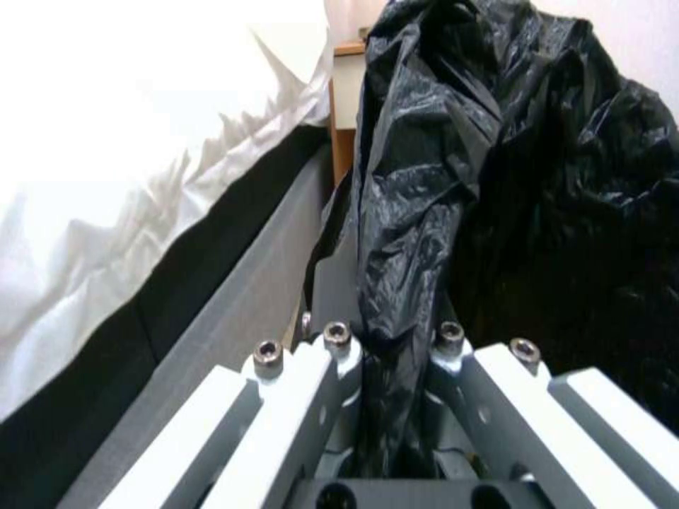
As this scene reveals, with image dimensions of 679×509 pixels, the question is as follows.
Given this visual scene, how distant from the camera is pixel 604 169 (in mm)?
156

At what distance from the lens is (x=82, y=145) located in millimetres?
287

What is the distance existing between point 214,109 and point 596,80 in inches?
17.77

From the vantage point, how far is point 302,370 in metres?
0.086

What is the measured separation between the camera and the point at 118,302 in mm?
337

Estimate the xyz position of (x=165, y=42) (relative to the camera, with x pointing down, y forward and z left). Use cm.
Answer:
(-19.6, 42.1, 21.3)

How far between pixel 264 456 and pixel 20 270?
0.913 feet

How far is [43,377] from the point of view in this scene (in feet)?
0.895

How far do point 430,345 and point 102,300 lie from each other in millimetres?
331

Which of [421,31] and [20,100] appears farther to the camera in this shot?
[20,100]

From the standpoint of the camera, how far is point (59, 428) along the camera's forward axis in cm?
33.4

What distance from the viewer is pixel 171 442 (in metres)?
0.069

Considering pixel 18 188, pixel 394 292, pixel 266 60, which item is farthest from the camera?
pixel 266 60

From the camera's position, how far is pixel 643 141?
150 millimetres

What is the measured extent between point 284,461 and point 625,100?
181 mm

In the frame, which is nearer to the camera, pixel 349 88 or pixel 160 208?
pixel 160 208

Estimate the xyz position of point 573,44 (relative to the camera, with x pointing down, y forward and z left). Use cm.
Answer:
(-6.8, 14.7, -10.2)

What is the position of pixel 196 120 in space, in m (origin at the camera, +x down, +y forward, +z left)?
(-0.130, 0.446, 0.184)

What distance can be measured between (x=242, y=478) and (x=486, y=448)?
0.058 metres

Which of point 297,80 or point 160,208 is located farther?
point 297,80

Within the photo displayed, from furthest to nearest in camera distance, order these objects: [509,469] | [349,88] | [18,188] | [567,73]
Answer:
1. [349,88]
2. [18,188]
3. [567,73]
4. [509,469]

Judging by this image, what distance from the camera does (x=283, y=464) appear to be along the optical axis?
0.216ft

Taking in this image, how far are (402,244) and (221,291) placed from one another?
553mm
